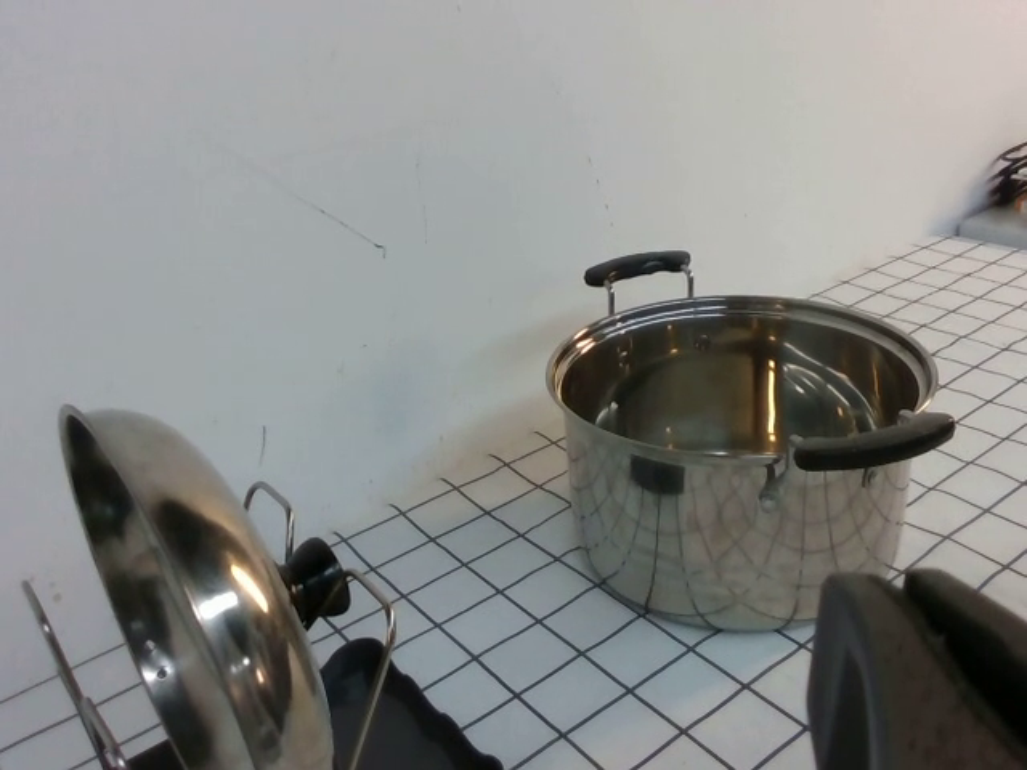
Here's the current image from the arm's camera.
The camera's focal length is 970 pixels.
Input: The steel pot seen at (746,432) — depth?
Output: About 0.679 m
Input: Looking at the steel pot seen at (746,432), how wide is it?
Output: About 0.212 m
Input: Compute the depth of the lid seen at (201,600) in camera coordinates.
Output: About 0.322 m
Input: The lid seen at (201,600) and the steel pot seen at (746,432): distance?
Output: About 0.448 m
